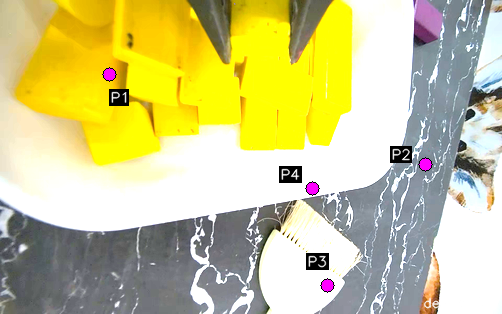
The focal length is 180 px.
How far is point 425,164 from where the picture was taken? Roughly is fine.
approximately 0.27 m
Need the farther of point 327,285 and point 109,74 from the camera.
point 327,285
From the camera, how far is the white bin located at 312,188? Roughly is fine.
approximately 0.12 m
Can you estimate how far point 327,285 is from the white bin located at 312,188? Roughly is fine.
approximately 0.16 m
